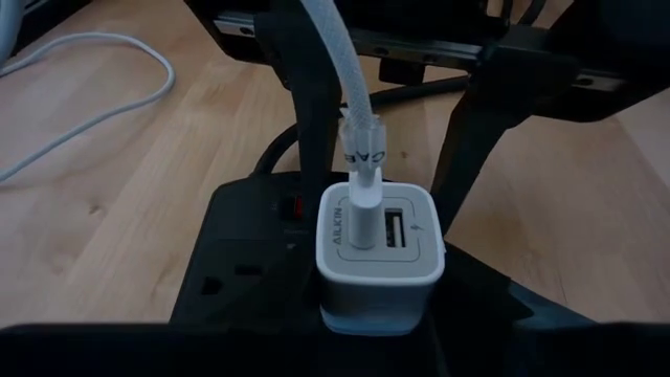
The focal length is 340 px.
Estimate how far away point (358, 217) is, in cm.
8.1
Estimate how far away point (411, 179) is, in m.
0.205
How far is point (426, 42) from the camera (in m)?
0.130
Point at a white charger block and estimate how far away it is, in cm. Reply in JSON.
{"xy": [380, 278], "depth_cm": 8.0}
